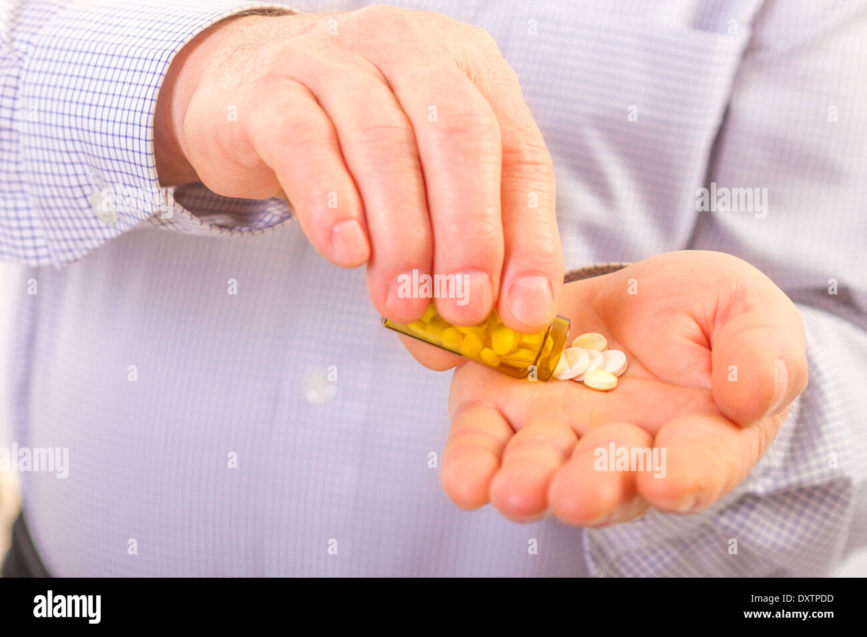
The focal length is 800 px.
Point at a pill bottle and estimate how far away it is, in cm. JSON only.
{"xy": [493, 343], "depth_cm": 21.6}
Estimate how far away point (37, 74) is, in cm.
27.1
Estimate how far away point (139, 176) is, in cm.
26.0
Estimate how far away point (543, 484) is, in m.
0.18
